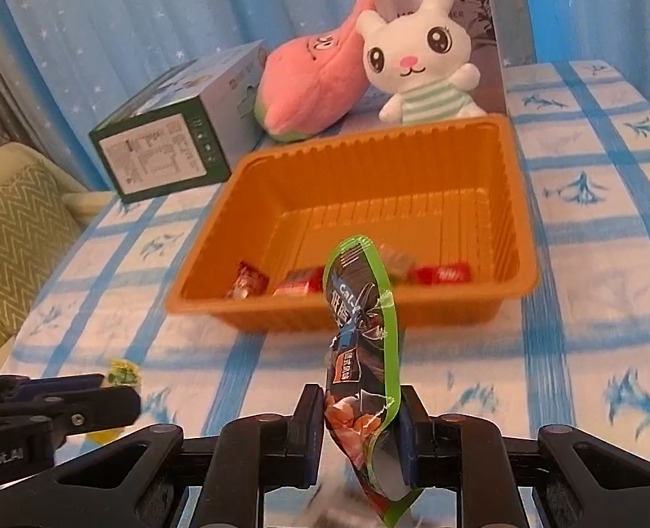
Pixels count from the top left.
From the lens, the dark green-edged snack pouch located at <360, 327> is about 0.148 m away.
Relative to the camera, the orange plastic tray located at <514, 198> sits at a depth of 0.325 m.
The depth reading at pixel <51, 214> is 1.211 m.
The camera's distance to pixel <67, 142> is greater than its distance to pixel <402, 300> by 1.056 m.
